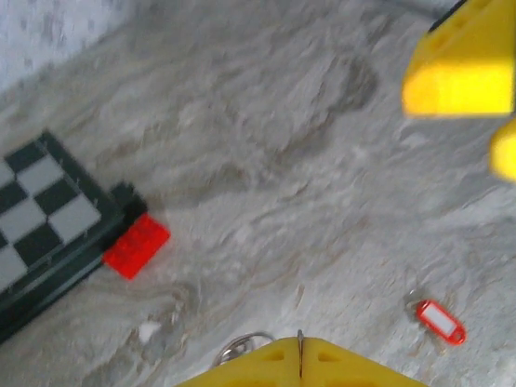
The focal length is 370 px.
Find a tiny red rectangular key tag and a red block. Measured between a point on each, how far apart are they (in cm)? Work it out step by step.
Tiny red rectangular key tag: pixel (433, 315), depth ~ 33.3 cm
Red block: pixel (136, 246), depth ~ 36.8 cm
Difference across the image ~ 29.4 cm
Depth difference = 36.8 - 33.3 = 3.5 cm
Distance = sqrt(difference across the image**2 + depth difference**2) = sqrt(29.4**2 + 3.5**2) = 29.6 cm
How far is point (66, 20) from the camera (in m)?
0.552
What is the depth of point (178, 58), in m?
0.551
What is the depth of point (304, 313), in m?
0.346
